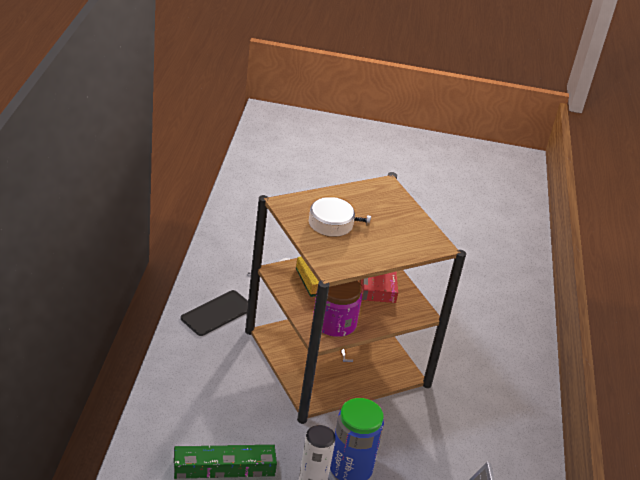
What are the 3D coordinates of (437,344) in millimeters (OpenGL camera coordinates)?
(236, -210, -2088)

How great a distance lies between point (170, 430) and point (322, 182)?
93.6 cm

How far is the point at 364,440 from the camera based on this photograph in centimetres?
186.2

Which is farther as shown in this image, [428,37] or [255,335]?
[428,37]

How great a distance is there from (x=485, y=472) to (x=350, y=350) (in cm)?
53.0

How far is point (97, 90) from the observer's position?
8.121 feet

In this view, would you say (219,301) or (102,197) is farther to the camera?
(102,197)

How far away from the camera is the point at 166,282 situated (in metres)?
3.383

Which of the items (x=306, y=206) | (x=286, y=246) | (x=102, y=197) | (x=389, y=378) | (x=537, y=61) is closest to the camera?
(x=306, y=206)

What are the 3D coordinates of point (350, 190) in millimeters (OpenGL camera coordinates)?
(61, 99, -2076)

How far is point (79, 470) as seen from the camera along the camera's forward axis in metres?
2.747

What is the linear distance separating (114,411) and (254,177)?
79.6cm

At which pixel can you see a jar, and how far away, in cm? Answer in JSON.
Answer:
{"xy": [357, 439], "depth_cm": 186.0}

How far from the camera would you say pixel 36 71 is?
2070mm

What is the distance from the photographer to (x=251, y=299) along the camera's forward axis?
2167 mm

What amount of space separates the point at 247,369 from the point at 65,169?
62.9cm

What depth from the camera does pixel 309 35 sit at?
4895mm

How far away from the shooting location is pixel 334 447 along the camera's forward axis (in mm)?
1917
